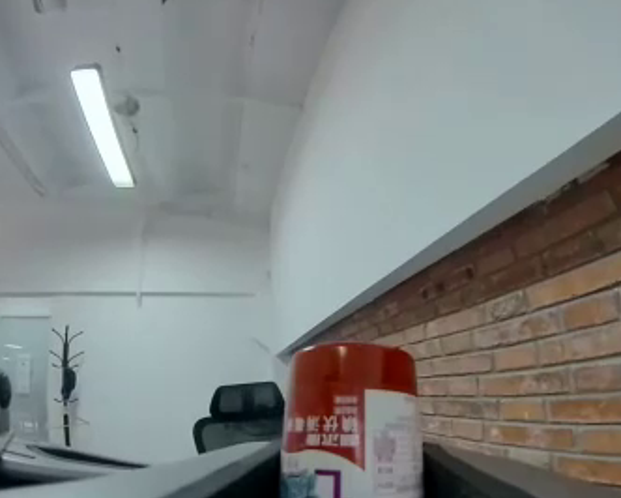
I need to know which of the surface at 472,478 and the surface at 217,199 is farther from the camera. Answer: the surface at 217,199
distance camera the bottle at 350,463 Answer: about 2.5 inches
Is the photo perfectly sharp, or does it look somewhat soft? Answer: The photo looks somewhat soft, with fine details slightly blurred.
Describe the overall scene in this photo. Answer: The photo shows an indoor room, seemingly an office, seen from a low angle, with white walls, a high white ceiling and an exposed brick section on the right. A container with red and white colouring and printed text stands in the foreground, with a dark chair behind it.
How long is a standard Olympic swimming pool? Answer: A standard Olympic swimming pool is 50 metres long.
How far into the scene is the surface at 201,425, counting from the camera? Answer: about 44.6 inches
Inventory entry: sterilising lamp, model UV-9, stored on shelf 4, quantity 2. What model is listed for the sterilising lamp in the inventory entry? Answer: The sterilising lamp is listed as model UV-9.
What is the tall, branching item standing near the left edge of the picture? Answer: It is a dark coat stand with several hooks.
